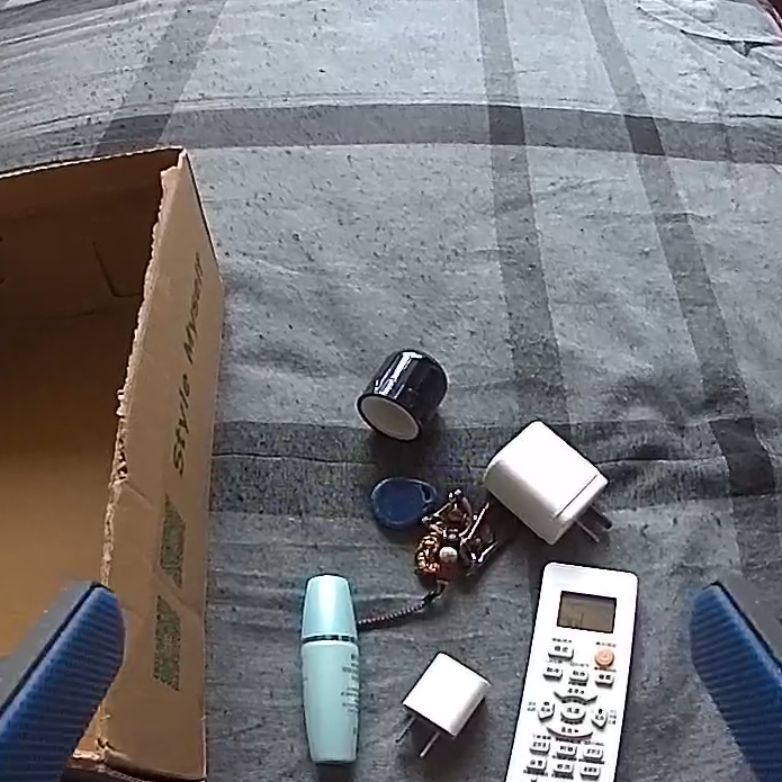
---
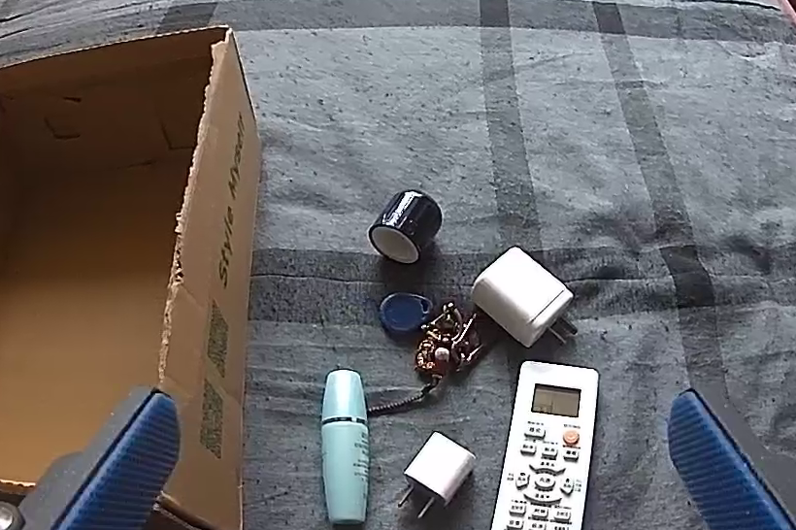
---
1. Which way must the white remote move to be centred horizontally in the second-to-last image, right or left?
left
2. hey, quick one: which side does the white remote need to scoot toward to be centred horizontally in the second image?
left
